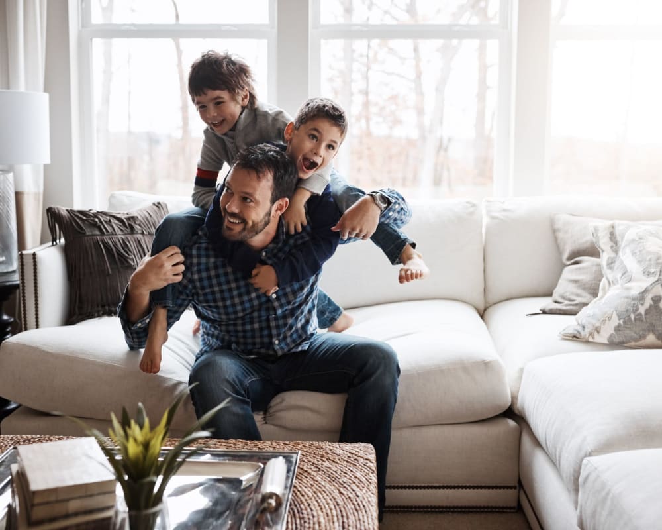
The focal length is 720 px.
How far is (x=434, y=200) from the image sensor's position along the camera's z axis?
297 centimetres

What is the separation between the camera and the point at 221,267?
1963mm

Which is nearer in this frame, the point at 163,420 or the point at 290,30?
the point at 163,420

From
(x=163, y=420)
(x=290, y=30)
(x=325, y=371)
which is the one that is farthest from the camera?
(x=290, y=30)

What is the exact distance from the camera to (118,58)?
11.3 feet

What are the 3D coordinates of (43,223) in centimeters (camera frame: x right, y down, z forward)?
(-135, -19, 337)

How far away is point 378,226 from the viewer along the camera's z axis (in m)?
2.09

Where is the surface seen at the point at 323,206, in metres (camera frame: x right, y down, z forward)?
(-0.02, -0.16, 2.02)

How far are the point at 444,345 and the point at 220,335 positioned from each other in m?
0.65

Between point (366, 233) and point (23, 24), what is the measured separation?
7.03ft

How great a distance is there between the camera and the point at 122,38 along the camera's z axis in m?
3.44

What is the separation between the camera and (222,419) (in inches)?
71.4

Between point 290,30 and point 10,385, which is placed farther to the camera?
point 290,30

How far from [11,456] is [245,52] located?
2444 mm

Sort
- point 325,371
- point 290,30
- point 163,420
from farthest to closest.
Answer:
1. point 290,30
2. point 325,371
3. point 163,420

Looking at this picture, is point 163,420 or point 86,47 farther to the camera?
point 86,47

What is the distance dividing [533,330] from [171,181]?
1946mm

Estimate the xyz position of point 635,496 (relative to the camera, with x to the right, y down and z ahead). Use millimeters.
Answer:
(524, 398, 1234)

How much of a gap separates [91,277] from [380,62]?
1.71 metres

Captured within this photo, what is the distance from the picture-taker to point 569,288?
252 cm

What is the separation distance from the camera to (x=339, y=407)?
198 cm

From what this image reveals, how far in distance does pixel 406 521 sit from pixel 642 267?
104 centimetres

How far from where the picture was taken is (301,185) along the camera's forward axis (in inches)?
75.5
